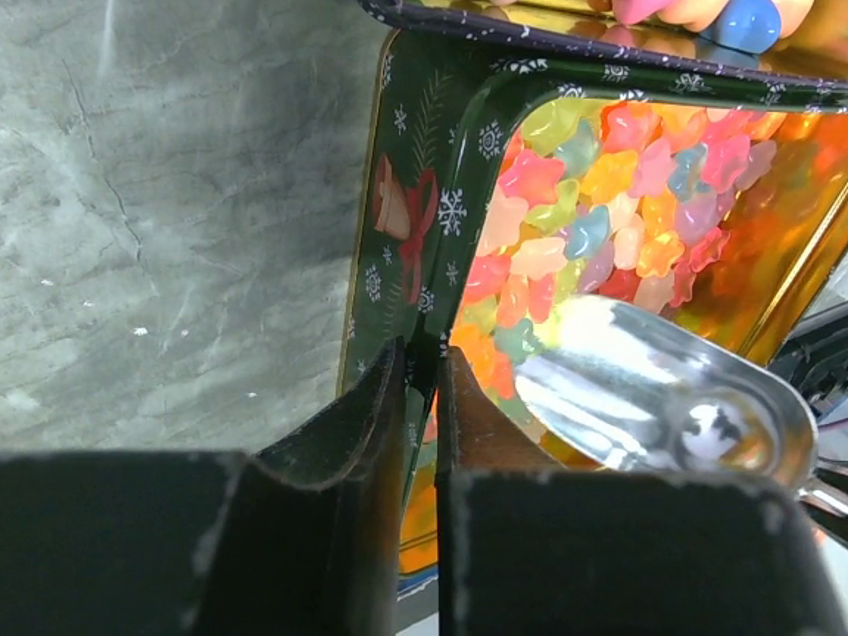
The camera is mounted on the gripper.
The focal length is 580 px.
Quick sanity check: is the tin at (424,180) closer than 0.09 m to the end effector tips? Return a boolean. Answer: True
